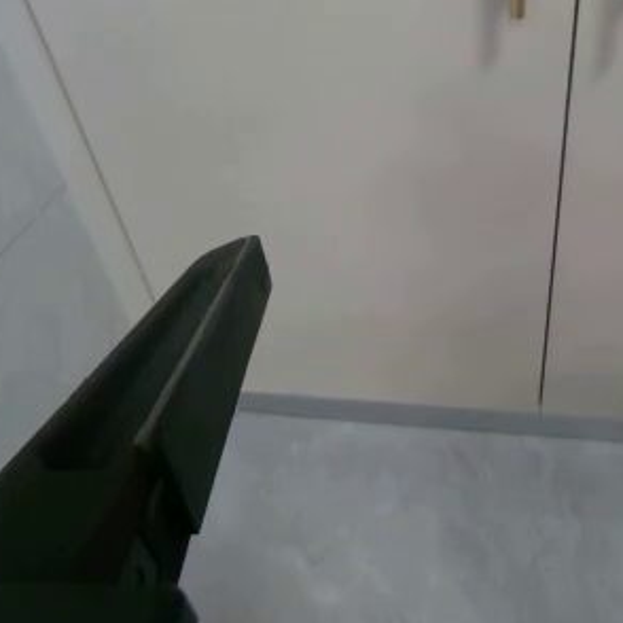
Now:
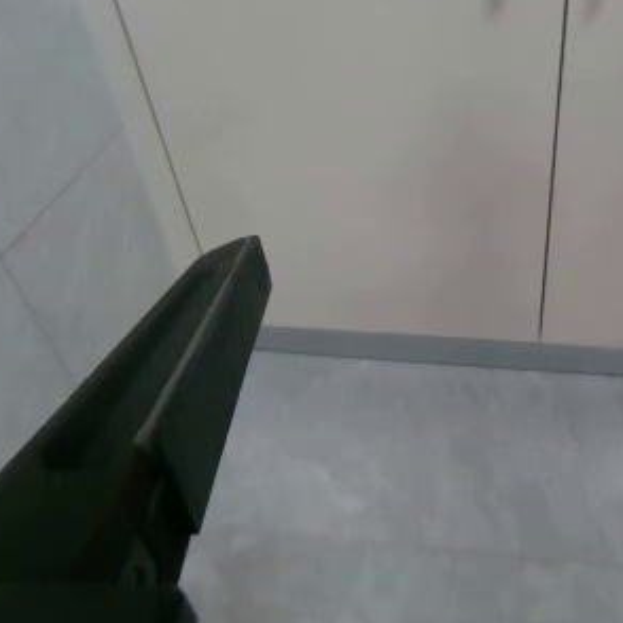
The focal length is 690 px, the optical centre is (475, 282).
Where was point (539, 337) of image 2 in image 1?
[540, 407]
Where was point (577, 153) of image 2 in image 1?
[583, 219]
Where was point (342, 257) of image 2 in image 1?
[318, 324]
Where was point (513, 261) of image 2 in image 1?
[510, 330]
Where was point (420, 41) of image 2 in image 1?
[401, 96]
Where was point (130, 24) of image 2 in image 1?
[62, 75]
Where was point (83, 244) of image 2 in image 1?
[12, 329]
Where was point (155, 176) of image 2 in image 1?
[104, 239]
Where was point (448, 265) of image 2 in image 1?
[437, 334]
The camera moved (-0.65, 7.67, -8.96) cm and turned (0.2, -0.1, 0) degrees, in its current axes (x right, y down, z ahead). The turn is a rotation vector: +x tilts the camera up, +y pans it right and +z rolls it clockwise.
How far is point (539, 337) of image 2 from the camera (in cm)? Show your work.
Match in image 1: (540, 407)
Lens distortion: small
Without the rotation = (540, 407) rotated by (-0.2, 0.1, 0) degrees = (541, 410)
Shift in y = 410 - 337 = 73 px
Pixels from centre = 410 - 282 = 128 px
Depth = (focal length · move down - pixels from centre · move ahead) / shift = (690 · 7.67 - 128 · (-8.96)) / 73 = (5292.3 - (-1146.88)) / 73 = 6439.18 / 73 = 88.2 cm
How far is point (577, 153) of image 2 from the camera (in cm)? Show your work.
Match in image 1: (583, 219)
Lens distortion: small
Without the rotation = (583, 219) rotated by (-0.2, 0.1, 0) degrees = (584, 221)
Shift in y = 221 - 153 = 68 px
Pixels from centre = 221 - 282 = -61 px
Depth = (focal length · move down - pixels from centre · move ahead) / shift = (690 · 7.67 - (-61) · (-8.96)) / 68 = (5292.3 - 546.56) / 68 = 4745.74 / 68 = 69.8 cm
